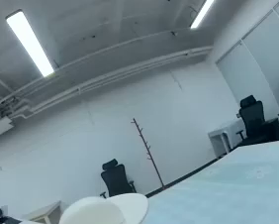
[request] What's the distance between the surface at (x=162, y=93) and the surface at (x=188, y=55) (feet)? Format: JSON
[reply] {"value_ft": 4.2}
[request] How much distance separates the camera from the surface at (x=206, y=192) (feet)? Format: JSON
[reply] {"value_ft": 2.5}
[request] How far from the camera would you say the surface at (x=162, y=93) is (feet)? Format: JSON
[reply] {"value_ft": 13.5}
[request] what depth is the surface at (x=188, y=55) at
Measure in feet. Format: JSON
[reply] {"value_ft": 14.0}
[request] Tell me how far into the scene the surface at (x=217, y=144) sits, measured from the camera. Measure in feet. Format: JSON
[reply] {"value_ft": 13.4}
[request] Tell me how far into the scene the surface at (x=3, y=91) sits, measured from the camera. Measure in feet. Format: JSON
[reply] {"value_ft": 8.3}
[request] Tell me the distance from the viewpoint to the surface at (x=23, y=81). Measure in feet. Format: JSON
[reply] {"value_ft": 9.2}
